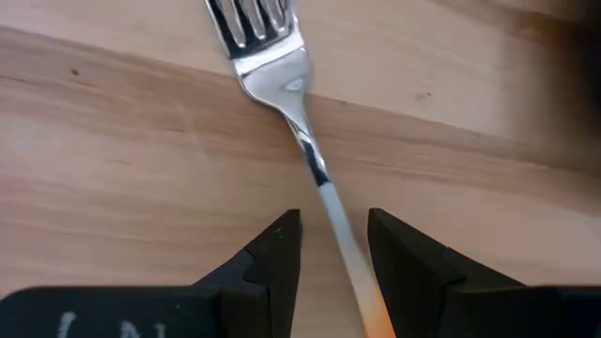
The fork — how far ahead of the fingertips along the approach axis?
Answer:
Approx. 0.015 meters
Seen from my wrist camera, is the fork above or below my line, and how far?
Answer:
Up: 0.064 meters
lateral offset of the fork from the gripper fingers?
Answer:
Left: 0.025 meters
